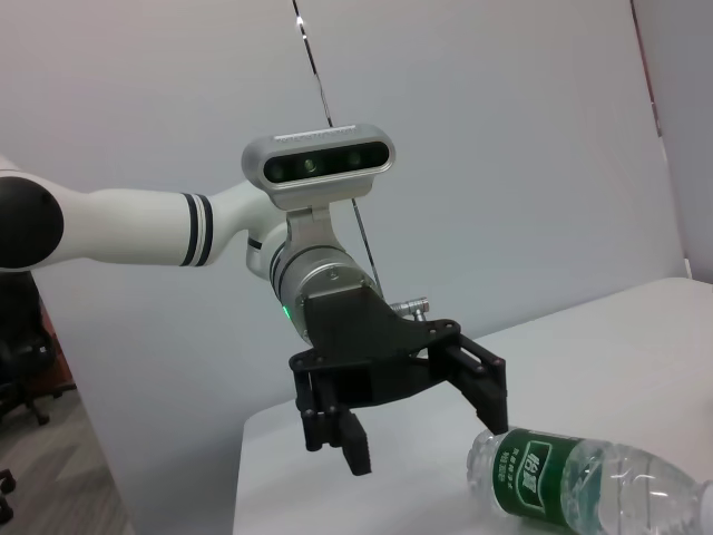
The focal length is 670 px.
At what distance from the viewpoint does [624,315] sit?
2.692 ft

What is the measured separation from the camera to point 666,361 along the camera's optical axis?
66.5 cm

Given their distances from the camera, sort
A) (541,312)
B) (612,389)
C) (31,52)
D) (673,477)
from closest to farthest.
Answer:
(673,477) → (612,389) → (31,52) → (541,312)

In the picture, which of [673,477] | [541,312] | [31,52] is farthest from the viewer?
[541,312]

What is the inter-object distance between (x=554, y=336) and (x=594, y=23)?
15.38 inches

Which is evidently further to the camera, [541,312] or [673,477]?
[541,312]

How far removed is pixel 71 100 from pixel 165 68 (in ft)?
0.364

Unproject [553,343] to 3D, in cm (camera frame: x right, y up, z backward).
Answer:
(22.2, -8.8, -79.4)

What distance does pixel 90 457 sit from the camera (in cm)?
294.2

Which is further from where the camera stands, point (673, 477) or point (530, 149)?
point (530, 149)

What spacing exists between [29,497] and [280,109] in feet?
8.146

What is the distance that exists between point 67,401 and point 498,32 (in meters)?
3.909

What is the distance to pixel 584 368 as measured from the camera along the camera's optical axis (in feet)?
2.312

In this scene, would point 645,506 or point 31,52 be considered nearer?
point 645,506

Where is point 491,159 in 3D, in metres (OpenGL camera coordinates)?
(0.162, 0.138, -0.855)

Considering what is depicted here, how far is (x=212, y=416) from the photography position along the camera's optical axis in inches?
33.96

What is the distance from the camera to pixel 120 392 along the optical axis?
842 mm

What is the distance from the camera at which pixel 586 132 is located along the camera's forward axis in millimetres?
865

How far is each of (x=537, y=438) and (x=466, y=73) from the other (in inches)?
20.36

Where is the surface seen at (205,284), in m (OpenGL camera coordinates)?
(-0.196, -0.019, -0.834)

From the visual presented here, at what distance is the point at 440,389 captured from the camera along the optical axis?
2.489 ft

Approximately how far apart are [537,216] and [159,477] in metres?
0.588

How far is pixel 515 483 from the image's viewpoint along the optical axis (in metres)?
0.450
